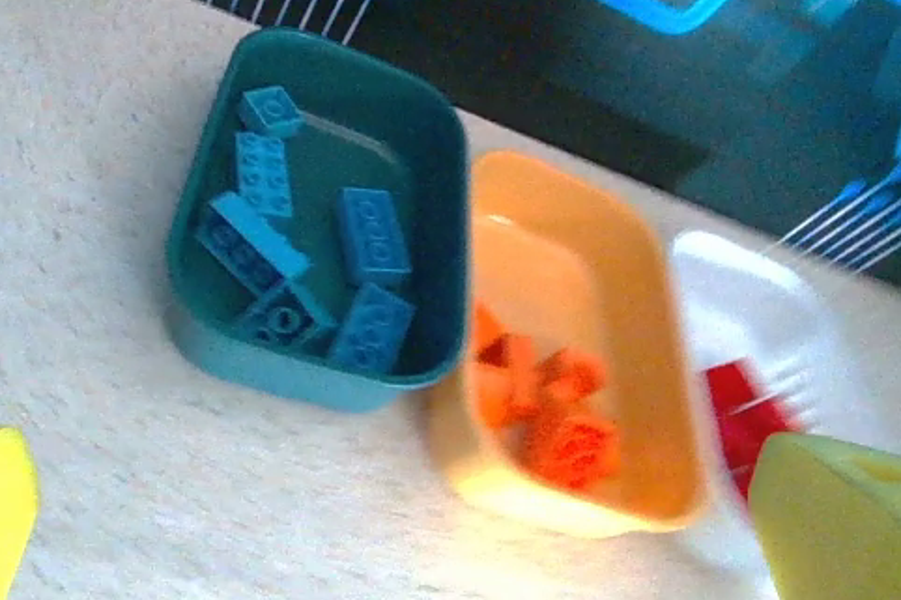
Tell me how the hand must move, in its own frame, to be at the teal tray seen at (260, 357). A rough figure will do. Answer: Left 6 centimeters, down 14 centimeters and forward 20 centimeters.
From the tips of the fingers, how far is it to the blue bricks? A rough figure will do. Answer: 37 centimeters.
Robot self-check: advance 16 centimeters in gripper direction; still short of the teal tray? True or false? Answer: True.
